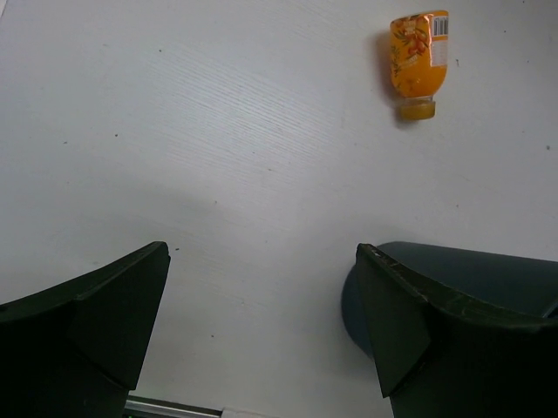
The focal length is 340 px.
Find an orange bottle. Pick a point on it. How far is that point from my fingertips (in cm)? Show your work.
Where the fingertips would meet: at (260, 250), depth ≈ 14.9 cm
Orange bottle: at (419, 35), depth ≈ 37.6 cm
Ahead = object depth − fingertip depth = 37.6 − 14.9 = 22.7 cm
Right of the fingertips ≈ 16.9 cm
Down from the fingertips ≈ -21.3 cm
Straight-line distance = √(ahead² + right² + down²) = √(22.7² + 16.9² + (-21.3)²) = 35.4 cm
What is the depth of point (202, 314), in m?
0.40
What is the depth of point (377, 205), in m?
0.45
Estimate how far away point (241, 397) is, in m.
0.41
